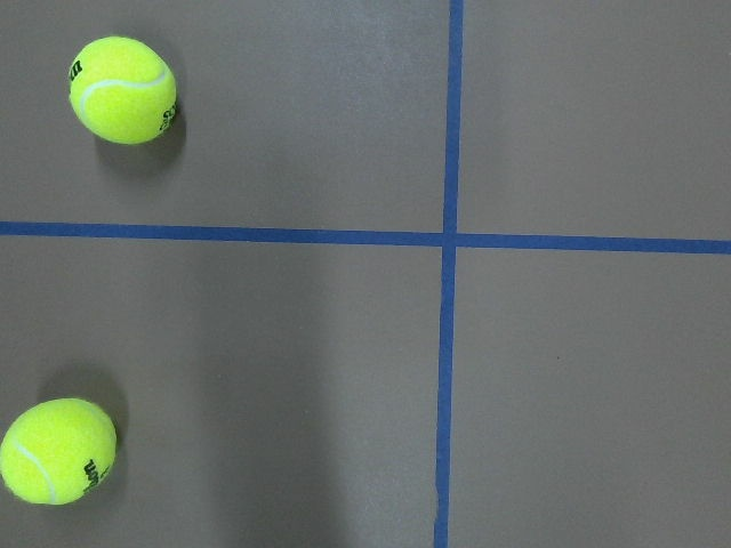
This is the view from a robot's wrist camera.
Q1. Let me know the depth of pixel (x=632, y=65). No need to be exact. Tell me briefly.
A1. About 39 centimeters.

Q2. What's the distance to pixel (x=241, y=271) from the camera position? No need to be exact. Tell me briefly.
A2. Looks like 39 centimeters.

Q3. Give me the depth of pixel (x=299, y=81). No need to be exact. Tell me briefly.
A3. 39 centimeters or so.

Q4. Check whether the distance from the camera to pixel (x=520, y=281) exceeds 57 centimeters. True or false?
A4. false

Q5. How far is pixel (x=119, y=252) from me, looking through this camera? No need to be exact. Answer in a sentence.
A5. I'd say 39 centimeters.

Q6. I'd like the distance from the camera to pixel (x=672, y=256). No need to be exact. Answer in a sentence.
A6. Pixel (x=672, y=256) sits about 39 centimeters away.

